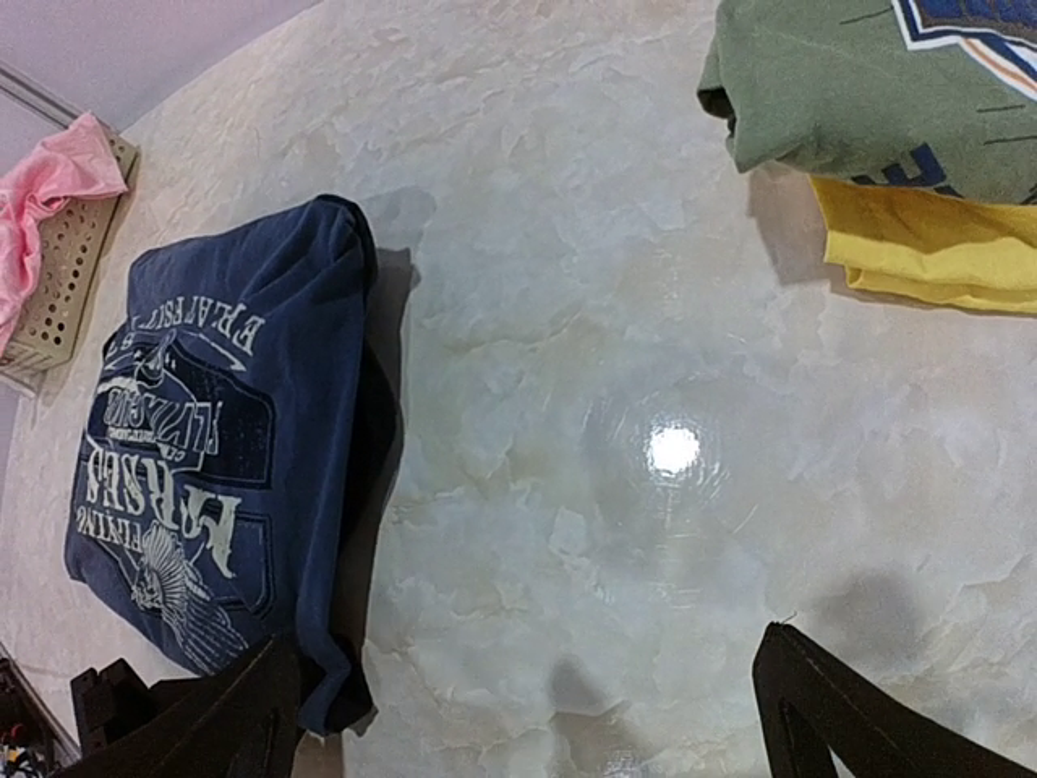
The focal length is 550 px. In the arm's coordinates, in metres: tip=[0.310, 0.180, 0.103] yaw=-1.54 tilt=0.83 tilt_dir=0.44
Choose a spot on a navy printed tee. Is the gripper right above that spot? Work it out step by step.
Navy printed tee: pixel (206, 517)
Spot straight below the gripper: (639, 616)
Error right in the picture ≈ -0.178 m
Error up in the picture ≈ 0.035 m
Picture right, in the arm's axes = (cos(yaw), sin(yaw)) = (cos(-1.54), sin(-1.54)) = (0.031, -1.000)
Picture up, in the arm's axes = (-sin(yaw), cos(yaw)) = (1.000, 0.031)
Move = error right × picture right + error up × picture up = -0.178 × (0.031, -1.000) + 0.035 × (1.000, 0.031) = (0.029, 0.179) m
Target = tip + move = (0.310, 0.180) + (0.029, 0.179) = (0.339, 0.359) m
Length of the move = √(0.029² + 0.179²) = 0.181 m
Lined up (within 0.02 m)? 0.181 ≥ 0.02, so no
